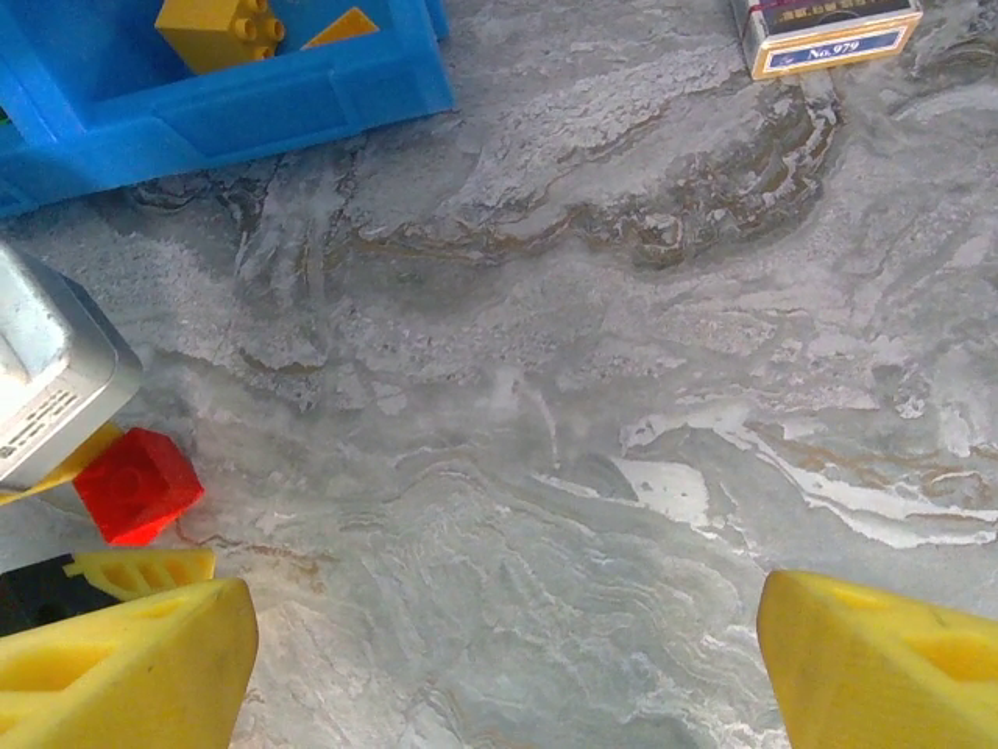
Prompt: Would shoving the blue bin at x=109, y=113 leftward bring it closer to the middle of the picture?
Response: no

Prompt: Pushing the red lego at x=141, y=484 from its right side in the image, would it travel toward the edge or the middle of the photo?
Response: the edge

